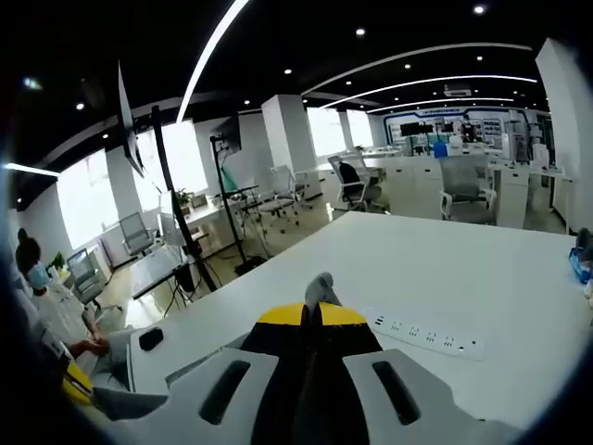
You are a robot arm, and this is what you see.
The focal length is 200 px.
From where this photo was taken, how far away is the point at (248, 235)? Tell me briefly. Looks like 10.3 feet.
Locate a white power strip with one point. (426, 336)
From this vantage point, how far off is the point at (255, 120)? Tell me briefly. I'd say 15.0 feet.
